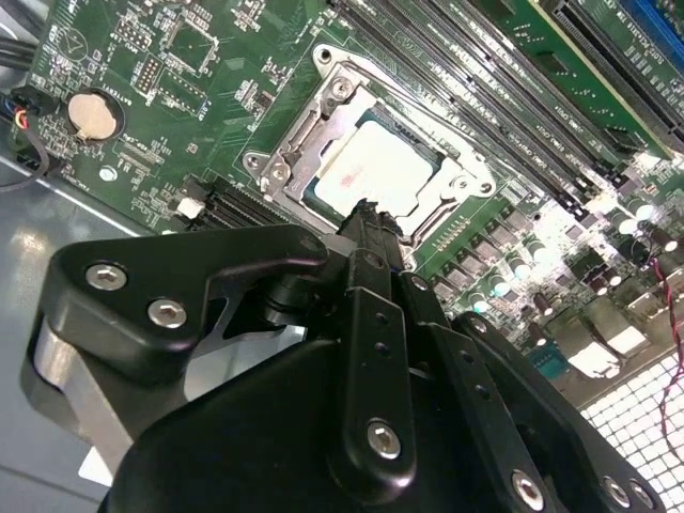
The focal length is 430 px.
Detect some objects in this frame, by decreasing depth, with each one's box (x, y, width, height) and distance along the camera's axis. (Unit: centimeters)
black memory slot: [337, 0, 252, 221], 18.8 cm
black memory slot: [458, 1, 163, 153], 17.1 cm
black memory slot: [414, 0, 182, 167], 16.1 cm
black memory slot: [553, 2, 131, 149], 16.1 cm

